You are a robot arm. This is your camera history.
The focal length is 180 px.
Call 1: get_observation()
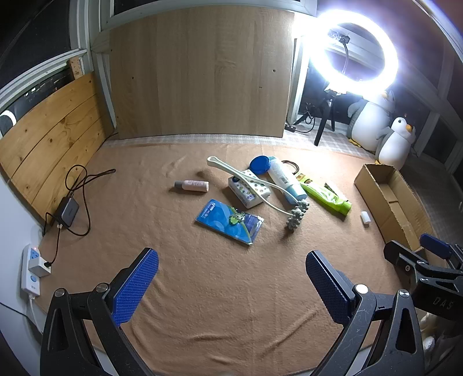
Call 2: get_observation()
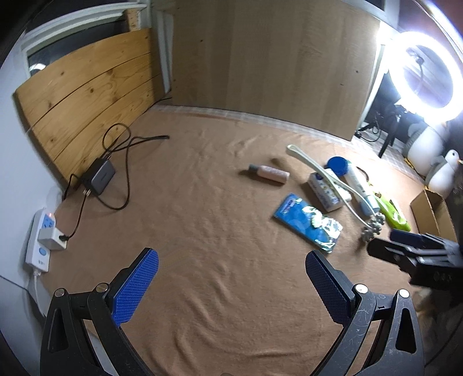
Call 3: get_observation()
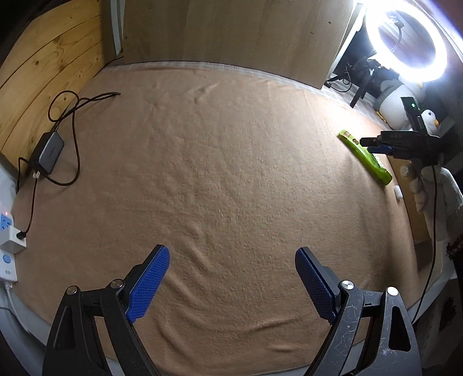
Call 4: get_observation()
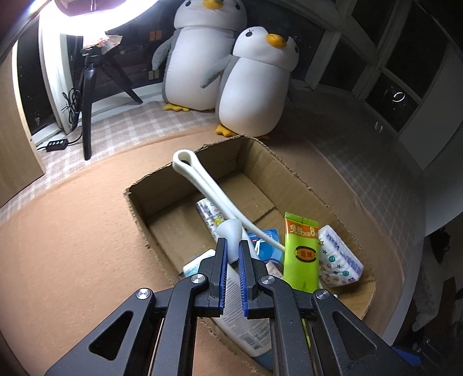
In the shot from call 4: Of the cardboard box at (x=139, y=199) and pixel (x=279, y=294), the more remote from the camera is the cardboard box at (x=139, y=199).
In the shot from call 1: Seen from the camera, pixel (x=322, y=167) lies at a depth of 43.7 cm.
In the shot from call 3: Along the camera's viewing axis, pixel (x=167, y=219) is 18.9 cm out.
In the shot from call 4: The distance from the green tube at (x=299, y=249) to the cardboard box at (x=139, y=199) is 16.6 cm.
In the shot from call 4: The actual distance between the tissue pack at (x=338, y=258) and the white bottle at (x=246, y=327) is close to 11.5 cm.
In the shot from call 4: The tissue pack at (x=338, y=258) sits 15.5 cm from the camera.
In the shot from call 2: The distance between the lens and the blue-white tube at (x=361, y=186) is 28.7 cm.
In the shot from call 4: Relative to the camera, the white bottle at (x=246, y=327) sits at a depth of 12.4 cm.
